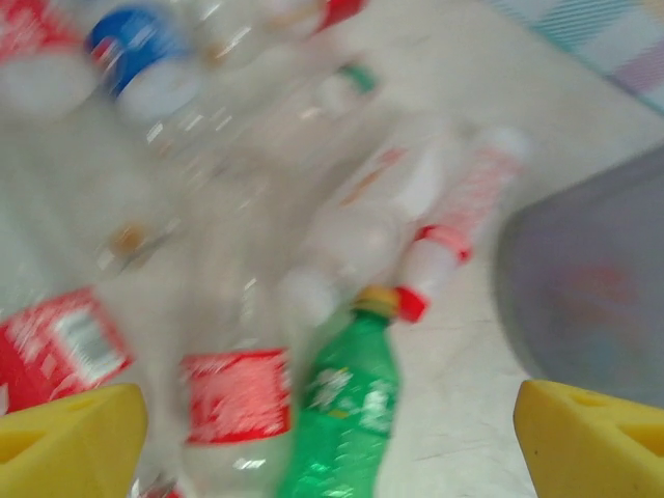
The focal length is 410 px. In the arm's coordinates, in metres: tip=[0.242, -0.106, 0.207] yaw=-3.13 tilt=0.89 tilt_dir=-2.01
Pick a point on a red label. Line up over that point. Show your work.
Red label: at (239, 389)
Spot straight below the gripper: (200, 394)
Offset right in the picture ≈ 0.018 m
Offset up in the picture ≈ 0.003 m
Picture right, in the arm's axes = (cos(yaw), sin(yaw)) = (cos(-3.13), sin(-3.13)) = (-1.000, -0.012)
Picture up, in the arm's axes = (-sin(yaw), cos(yaw)) = (0.012, -1.000)
Move = offset right * picture right + offset up * picture up = 0.018 * (-1.000, -0.012) + 0.003 * (0.012, -1.000) = (-0.018, -0.003) m
Goal = tip + move = (0.242, -0.106) + (-0.018, -0.003) = (0.224, -0.109) m
Distance to move = sqrt((-0.018)^2 + (-0.003)^2) = 0.018 m
Lined up to begin with (within 0.02 m)? 0.018 < 0.02, so yes
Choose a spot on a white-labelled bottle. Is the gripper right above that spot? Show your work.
White-labelled bottle: at (356, 239)
Spot straight below the gripper: (200, 394)
Offset right in the picture ≈ 0.088 m
Offset up in the picture ≈ 0.095 m
Picture right, in the arm's axes = (cos(yaw), sin(yaw)) = (cos(-3.13), sin(-3.13)) = (-1.000, -0.012)
Picture up, in the arm's axes = (-sin(yaw), cos(yaw)) = (0.012, -1.000)
Move = offset right * picture right + offset up * picture up = 0.088 * (-1.000, -0.012) + 0.095 * (0.012, -1.000) = (-0.087, -0.096) m
Goal = tip + move = (0.242, -0.106) + (-0.087, -0.096) = (0.155, -0.202) m
Distance to move = sqrt((-0.087)^2 + (-0.096)^2) = 0.130 m
Lined up (within 0.02 m)? 0.130 >= 0.02, so no
